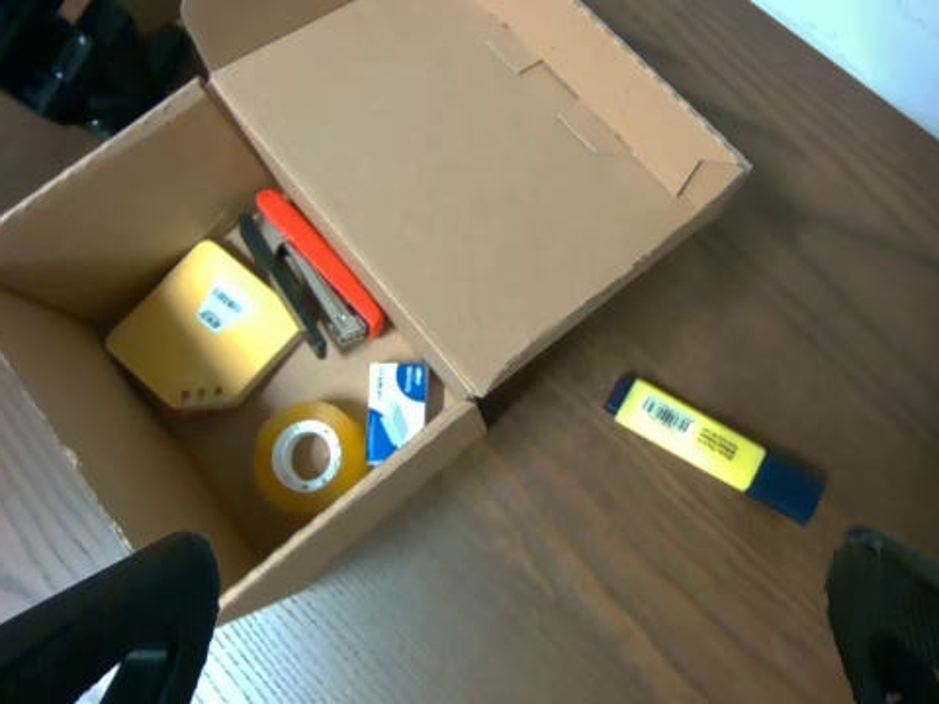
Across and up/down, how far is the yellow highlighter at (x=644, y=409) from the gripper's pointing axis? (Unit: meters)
0.066 right, then 0.093 down
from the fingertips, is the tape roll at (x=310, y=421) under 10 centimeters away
No.
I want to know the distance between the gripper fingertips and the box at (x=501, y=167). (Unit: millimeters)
217
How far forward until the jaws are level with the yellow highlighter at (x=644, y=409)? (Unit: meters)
0.214
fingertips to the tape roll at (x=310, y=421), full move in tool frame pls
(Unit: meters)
0.105 left, then 0.096 down, then 0.206 forward
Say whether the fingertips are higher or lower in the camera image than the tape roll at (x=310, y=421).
Lower.
